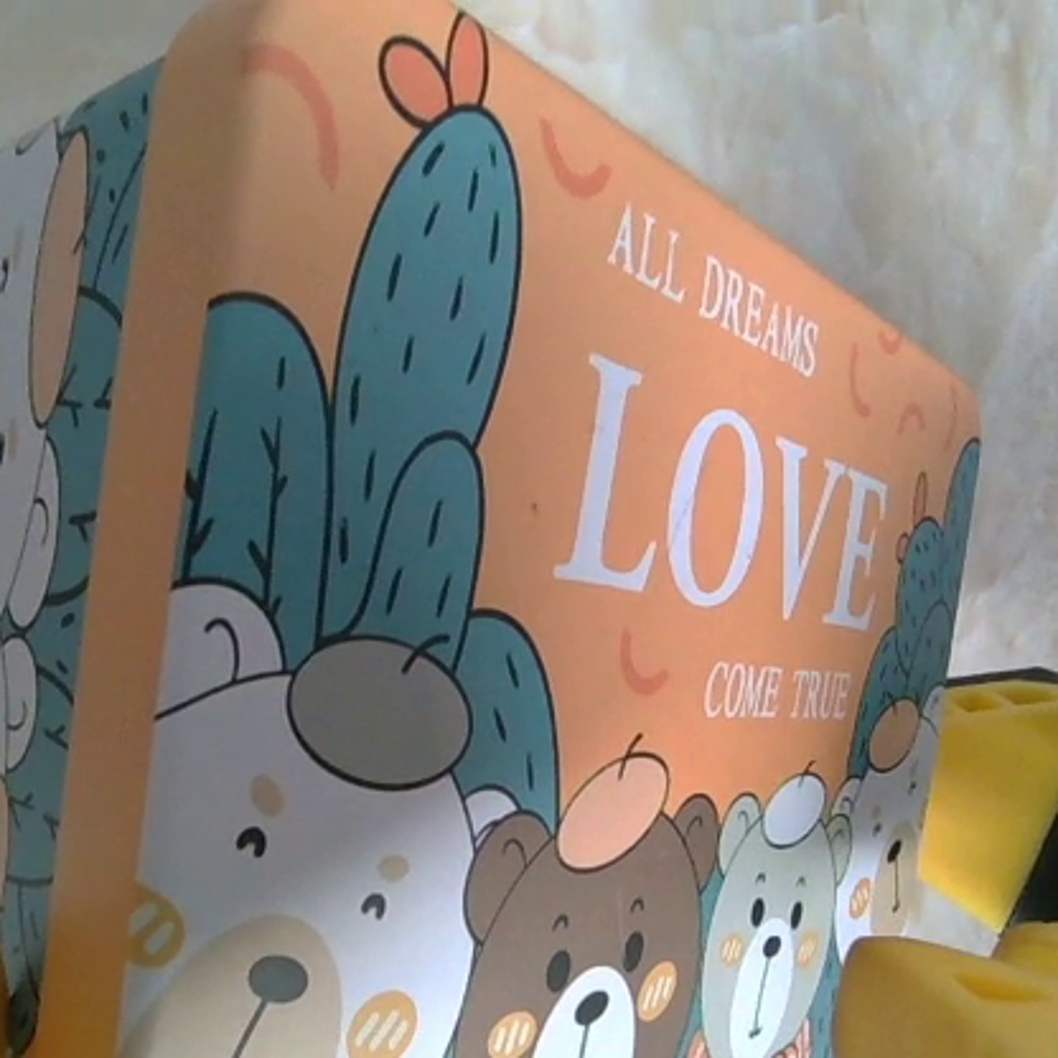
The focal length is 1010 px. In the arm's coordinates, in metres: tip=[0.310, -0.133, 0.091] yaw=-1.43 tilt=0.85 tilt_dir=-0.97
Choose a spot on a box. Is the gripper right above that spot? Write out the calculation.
Box: at (413, 705)
Spot straight below the gripper: (406, 975)
Offset right in the picture ≈ 0.001 m
Offset up in the picture ≈ 0.026 m
Picture right, in the arm's axes = (cos(yaw), sin(yaw)) = (cos(-1.43), sin(-1.43)) = (0.140, -0.990)
Picture up, in the arm's axes = (-sin(yaw), cos(yaw)) = (0.990, 0.140)
Move = offset right × picture right + offset up × picture up = 0.001 × (0.140, -0.990) + 0.026 × (0.990, 0.140) = (0.026, 0.003) m
New position = tip + move = (0.310, -0.133) + (0.026, 0.003) = (0.336, -0.130) m
Distance to move = √(0.026² + 0.003²) = 0.026 m
Lined up (within 0.02 m)? 0.026 ≥ 0.02, so no
